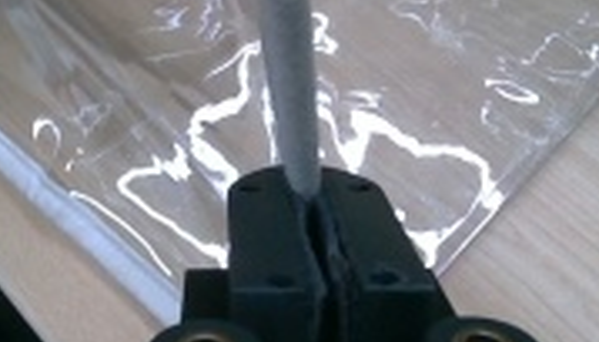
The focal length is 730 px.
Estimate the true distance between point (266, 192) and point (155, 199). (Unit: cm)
13 cm.
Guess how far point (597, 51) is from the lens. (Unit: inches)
10 in.
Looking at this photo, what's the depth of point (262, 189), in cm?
11 cm.
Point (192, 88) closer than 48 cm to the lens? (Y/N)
Y.
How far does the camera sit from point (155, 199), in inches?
9 in.
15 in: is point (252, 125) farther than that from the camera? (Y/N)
N.
